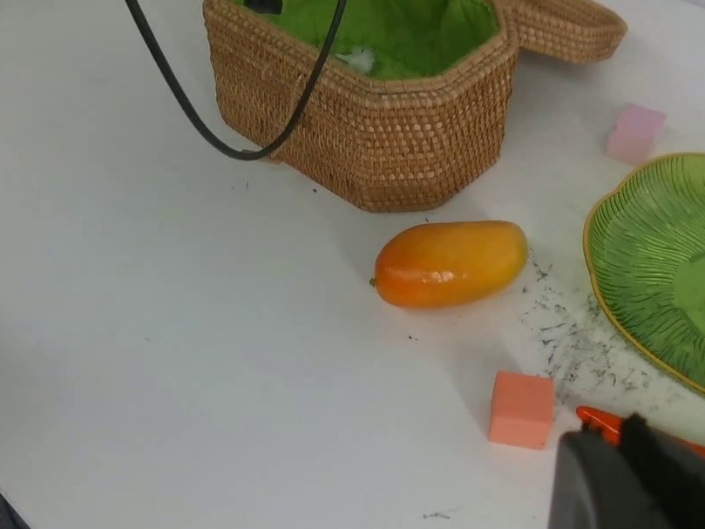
[request] Give me the range from the camera to the point at column 503, row 423.
A: 0.28 m
B: 0.51 m
[reply] B
[request] For this image, determine the depth of the point at column 180, row 377.
A: 3.64 m
B: 1.06 m
C: 0.57 m
D: 1.97 m
[reply] C
[request] Determine whether the point at column 690, row 187 is positioned at a distance of less than 1 m from the camera.
A: No
B: Yes
[reply] B
[request] The point at column 182, row 494 is it farther from camera than the point at column 8, row 246?
A: Yes
B: No
[reply] B
